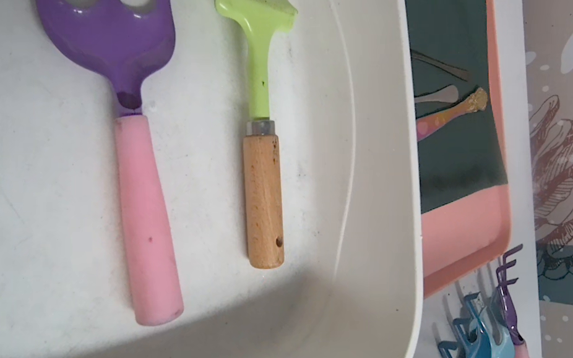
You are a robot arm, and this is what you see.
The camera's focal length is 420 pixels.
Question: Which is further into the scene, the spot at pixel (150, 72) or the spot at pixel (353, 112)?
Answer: the spot at pixel (353, 112)

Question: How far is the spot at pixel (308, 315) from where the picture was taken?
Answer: 30.0 cm

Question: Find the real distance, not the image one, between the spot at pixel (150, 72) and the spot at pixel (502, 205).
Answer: 46.8 cm

